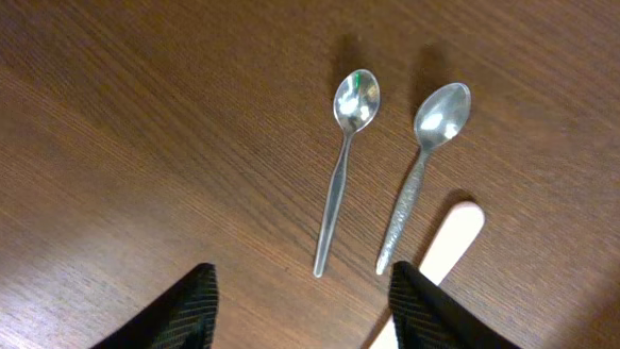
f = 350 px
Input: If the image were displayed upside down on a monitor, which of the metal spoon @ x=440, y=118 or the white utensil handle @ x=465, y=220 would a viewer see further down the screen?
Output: the metal spoon
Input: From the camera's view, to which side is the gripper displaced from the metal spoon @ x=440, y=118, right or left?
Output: left
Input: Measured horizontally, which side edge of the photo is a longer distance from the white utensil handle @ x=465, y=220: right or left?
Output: left
